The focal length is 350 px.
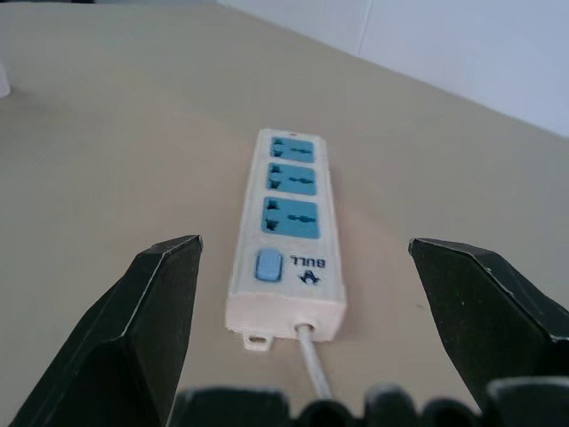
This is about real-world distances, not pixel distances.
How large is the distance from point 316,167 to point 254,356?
13.9 centimetres

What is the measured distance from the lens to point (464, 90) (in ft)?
1.672

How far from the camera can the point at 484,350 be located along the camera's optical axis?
0.230ft

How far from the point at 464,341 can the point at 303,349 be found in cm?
11.6

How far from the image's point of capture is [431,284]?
9.2 cm

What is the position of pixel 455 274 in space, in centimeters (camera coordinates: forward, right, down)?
(8.0, 4.0, 1.4)

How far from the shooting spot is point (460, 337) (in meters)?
0.078

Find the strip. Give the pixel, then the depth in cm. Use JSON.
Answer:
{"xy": [286, 228], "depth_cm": 20.2}

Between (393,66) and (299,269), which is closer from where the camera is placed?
(299,269)

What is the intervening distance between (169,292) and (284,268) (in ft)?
0.350

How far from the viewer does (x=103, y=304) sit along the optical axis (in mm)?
64

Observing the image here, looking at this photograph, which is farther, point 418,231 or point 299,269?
point 418,231

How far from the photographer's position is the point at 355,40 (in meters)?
0.567

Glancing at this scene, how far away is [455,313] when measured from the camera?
80 mm

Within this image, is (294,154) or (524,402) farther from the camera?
(294,154)

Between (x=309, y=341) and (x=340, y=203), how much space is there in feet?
0.453

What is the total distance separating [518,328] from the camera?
2.43 inches

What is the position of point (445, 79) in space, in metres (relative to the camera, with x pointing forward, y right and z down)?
(0.517, 0.245, -0.198)
